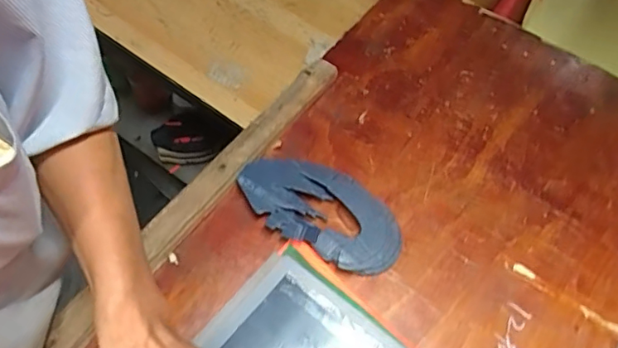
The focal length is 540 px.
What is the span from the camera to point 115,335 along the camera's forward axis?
0.347m

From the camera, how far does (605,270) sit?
1.742 ft

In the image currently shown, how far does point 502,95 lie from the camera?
63.1 cm

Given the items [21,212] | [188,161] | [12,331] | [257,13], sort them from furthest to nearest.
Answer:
[188,161] > [257,13] > [12,331] > [21,212]

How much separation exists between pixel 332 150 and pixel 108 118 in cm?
25.6

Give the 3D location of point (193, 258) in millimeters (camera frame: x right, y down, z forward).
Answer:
(-111, 81, 517)

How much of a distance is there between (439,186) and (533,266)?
0.121 meters

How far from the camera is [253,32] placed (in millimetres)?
942

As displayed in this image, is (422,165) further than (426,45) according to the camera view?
No

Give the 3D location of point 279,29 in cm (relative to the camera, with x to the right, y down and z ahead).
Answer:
(-5.2, -25.8, 97.1)

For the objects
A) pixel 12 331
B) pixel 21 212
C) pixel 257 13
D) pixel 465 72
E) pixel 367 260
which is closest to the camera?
pixel 21 212

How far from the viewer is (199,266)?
0.514 metres

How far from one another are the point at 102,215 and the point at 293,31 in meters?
0.652

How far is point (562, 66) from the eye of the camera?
65.8 cm

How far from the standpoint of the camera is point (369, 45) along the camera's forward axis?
654 millimetres

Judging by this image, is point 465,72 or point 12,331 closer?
point 12,331

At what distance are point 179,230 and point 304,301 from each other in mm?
148

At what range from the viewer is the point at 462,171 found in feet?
1.898

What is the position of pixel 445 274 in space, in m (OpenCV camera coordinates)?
(0.132, 0.097, 0.520)

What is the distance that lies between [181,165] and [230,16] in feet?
1.614

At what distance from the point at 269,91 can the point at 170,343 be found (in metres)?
0.570

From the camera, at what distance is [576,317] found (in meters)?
0.506

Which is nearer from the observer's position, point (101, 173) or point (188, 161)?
point (101, 173)
